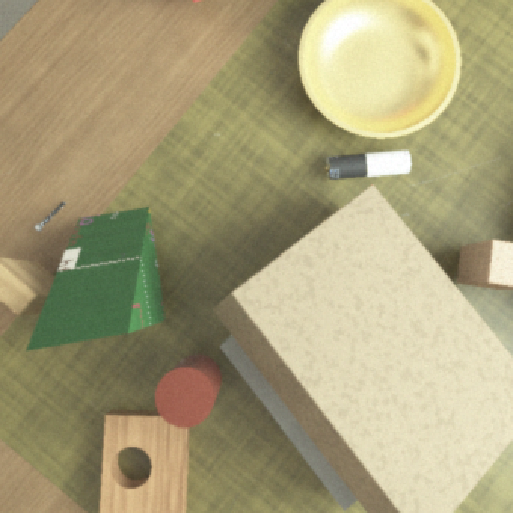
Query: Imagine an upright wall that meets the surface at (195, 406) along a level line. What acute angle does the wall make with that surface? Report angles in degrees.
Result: About 90 deg.
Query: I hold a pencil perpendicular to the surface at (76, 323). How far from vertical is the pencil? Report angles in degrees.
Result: About 58 deg.
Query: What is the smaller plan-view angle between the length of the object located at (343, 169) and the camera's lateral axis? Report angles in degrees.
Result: About 5 deg.
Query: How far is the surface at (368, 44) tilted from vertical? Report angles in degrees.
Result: About 90 deg.
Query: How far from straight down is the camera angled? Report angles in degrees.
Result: About 3 deg.
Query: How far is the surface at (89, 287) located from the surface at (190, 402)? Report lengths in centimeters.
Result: About 8cm.
